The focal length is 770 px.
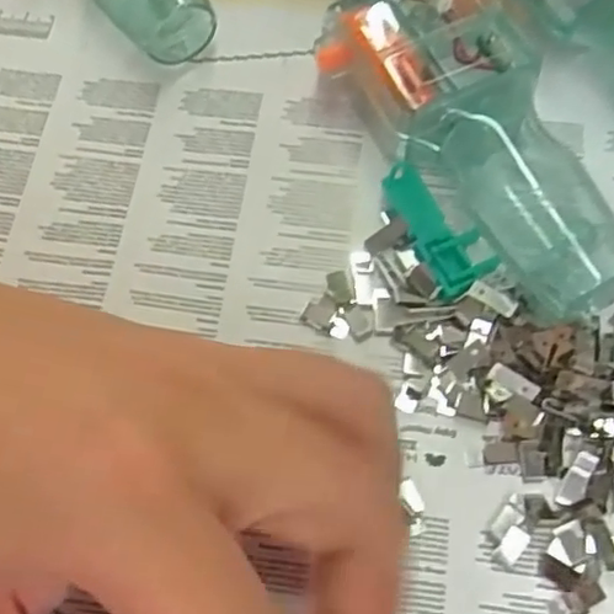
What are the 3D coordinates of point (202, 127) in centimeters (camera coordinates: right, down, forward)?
(-3.5, -5.9, 25.2)

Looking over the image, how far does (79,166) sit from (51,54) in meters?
0.049

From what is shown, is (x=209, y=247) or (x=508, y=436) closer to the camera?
(x=508, y=436)

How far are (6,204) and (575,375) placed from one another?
0.581 feet

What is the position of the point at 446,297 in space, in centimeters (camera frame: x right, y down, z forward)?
(4.0, -0.3, 21.8)

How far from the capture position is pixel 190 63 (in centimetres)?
25.8

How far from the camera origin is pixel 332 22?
0.239 meters

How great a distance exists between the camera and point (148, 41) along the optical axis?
253 millimetres

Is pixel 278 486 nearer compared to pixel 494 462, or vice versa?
pixel 278 486

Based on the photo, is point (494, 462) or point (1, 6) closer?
point (494, 462)

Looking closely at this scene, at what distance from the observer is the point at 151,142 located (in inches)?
9.83

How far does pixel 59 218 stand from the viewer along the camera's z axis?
238 mm

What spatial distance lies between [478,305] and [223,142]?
3.86 inches

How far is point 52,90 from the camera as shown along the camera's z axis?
0.261 meters

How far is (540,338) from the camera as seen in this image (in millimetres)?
212

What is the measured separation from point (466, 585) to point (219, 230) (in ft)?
0.401

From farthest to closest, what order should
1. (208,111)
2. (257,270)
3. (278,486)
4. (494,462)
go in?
(208,111) → (257,270) → (494,462) → (278,486)

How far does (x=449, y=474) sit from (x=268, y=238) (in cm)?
8.7

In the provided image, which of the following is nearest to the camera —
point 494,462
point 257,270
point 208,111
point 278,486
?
point 278,486

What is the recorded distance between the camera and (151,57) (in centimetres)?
25.4

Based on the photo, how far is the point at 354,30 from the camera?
0.234m

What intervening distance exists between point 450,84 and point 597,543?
13.0 cm

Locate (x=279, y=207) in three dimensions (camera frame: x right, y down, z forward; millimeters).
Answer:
(-8, -31, 239)
